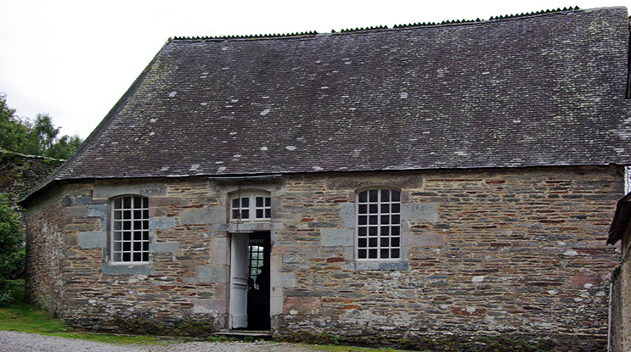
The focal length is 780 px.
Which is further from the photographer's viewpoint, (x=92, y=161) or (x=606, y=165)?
(x=92, y=161)

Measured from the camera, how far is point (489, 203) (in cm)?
1570

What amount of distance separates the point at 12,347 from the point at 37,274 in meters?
6.92

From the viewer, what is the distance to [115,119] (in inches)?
771

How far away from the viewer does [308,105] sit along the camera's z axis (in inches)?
737

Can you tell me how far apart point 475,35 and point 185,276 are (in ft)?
30.9

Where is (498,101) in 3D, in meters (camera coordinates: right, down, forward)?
(4.08, -1.66, 17.41)

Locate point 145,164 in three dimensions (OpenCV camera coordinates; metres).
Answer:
(-3.84, -0.27, 17.70)

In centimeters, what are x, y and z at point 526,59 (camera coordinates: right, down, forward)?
(495, -273, 1841)

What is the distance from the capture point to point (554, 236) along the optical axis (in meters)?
15.3

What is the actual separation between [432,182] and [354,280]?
2.57 meters

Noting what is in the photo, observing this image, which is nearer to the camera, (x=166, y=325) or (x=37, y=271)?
(x=166, y=325)

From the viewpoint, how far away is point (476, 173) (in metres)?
15.9

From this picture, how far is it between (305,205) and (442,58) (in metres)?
5.52

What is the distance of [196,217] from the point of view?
1716cm

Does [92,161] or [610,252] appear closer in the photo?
[610,252]

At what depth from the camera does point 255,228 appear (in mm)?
16938

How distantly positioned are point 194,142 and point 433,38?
679 centimetres

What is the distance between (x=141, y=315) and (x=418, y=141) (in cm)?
711

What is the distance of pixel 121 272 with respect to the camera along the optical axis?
17391 mm

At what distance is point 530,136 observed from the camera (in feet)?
53.1
